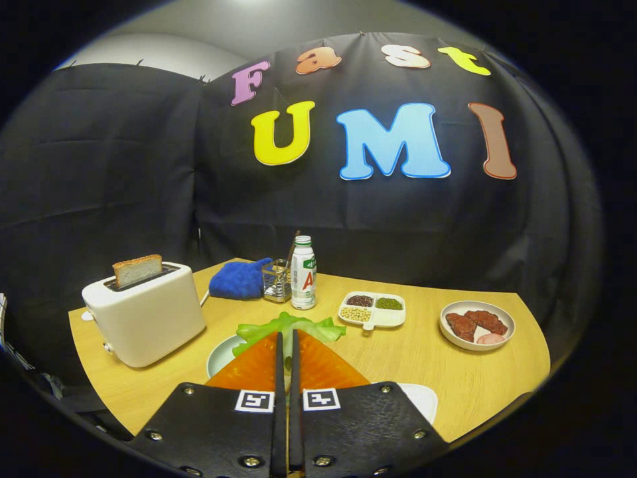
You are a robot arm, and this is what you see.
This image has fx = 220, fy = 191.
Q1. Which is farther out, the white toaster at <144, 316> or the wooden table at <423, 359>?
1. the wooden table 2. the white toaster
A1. 1

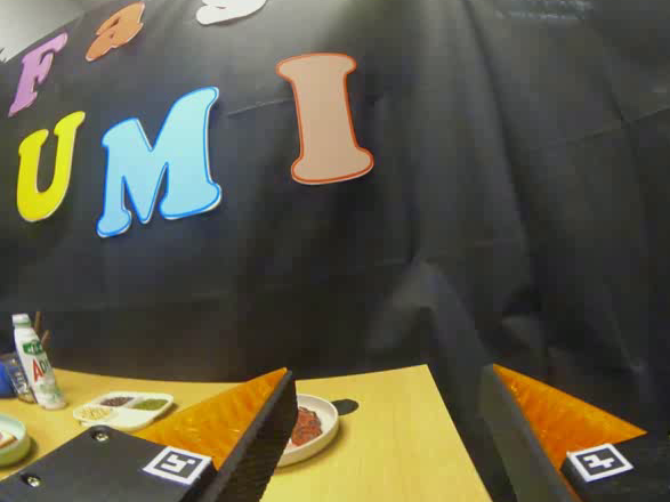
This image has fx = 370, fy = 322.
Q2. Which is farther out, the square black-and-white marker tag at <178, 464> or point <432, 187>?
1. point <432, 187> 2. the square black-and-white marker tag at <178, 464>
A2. 1

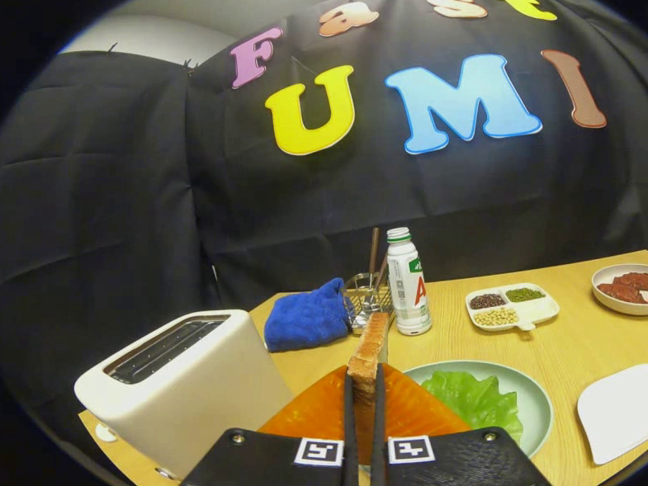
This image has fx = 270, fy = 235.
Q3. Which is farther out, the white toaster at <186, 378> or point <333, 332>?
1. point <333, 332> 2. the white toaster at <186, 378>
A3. 1

